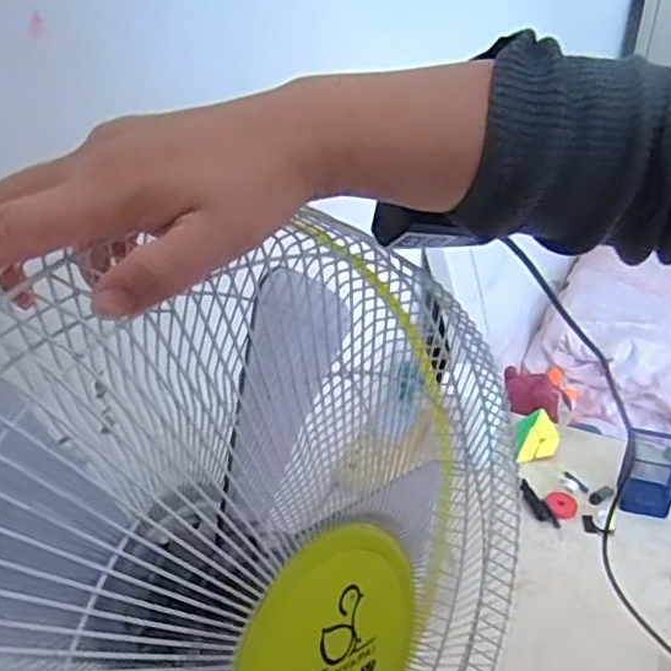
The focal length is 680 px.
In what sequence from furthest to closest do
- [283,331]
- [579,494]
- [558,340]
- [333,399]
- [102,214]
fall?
[558,340] > [579,494] > [333,399] > [283,331] > [102,214]

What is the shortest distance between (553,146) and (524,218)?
4.4 cm

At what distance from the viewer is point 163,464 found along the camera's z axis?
0.390 m

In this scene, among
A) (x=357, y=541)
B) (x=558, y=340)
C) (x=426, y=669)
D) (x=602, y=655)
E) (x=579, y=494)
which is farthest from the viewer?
(x=558, y=340)

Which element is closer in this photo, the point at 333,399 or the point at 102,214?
the point at 102,214

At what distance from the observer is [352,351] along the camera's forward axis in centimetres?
47.8

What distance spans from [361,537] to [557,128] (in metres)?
0.227

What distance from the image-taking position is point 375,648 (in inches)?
14.32

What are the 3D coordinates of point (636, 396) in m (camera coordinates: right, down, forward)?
(0.661, 0.134, 1.449)

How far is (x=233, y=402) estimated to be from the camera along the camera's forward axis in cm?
42.2

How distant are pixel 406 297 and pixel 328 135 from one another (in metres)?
0.192

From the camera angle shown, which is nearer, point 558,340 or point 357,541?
point 357,541

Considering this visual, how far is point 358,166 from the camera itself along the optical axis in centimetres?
30.5

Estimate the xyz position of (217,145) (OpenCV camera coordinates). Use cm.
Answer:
(-4.7, -7.7, 28.4)

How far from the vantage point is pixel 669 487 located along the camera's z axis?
939 mm

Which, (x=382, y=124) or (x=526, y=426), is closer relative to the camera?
(x=382, y=124)

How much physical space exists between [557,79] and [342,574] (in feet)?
0.872

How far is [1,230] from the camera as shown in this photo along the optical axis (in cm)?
25.2

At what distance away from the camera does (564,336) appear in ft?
4.971

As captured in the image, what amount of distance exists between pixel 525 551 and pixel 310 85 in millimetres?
729

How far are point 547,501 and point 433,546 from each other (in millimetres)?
483

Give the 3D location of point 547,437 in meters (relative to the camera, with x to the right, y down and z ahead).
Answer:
(0.331, 0.158, 1.037)

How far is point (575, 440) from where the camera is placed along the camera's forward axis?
3.560 feet
